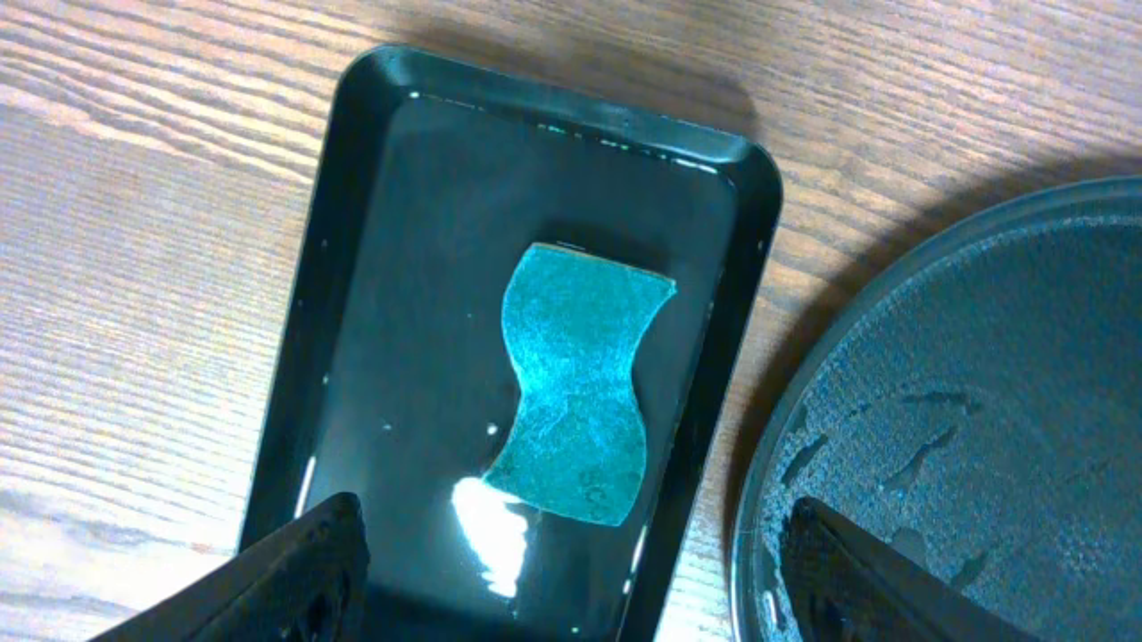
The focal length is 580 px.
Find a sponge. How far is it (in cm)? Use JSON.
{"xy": [575, 402], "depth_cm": 25.7}
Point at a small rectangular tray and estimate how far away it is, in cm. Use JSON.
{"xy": [341, 321], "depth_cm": 28.0}
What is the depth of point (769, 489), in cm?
28.4
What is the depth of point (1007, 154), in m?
0.275
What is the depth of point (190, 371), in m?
0.287
